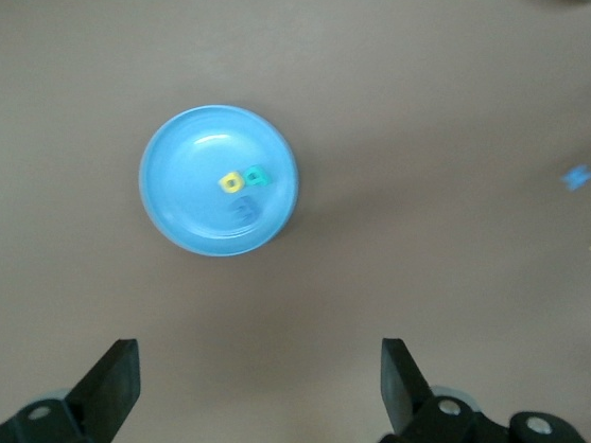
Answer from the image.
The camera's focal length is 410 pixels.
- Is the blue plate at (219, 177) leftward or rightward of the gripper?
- left
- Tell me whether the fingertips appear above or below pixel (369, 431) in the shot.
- above
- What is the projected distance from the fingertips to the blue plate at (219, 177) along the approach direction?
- about 381mm
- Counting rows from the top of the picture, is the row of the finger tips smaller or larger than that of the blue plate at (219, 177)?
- larger
